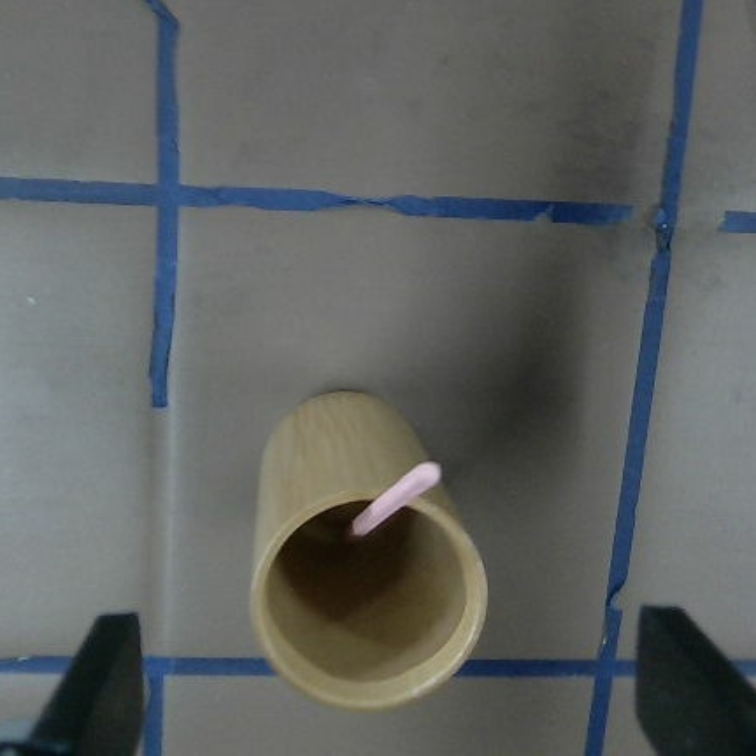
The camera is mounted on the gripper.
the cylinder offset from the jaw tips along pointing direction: 169 mm
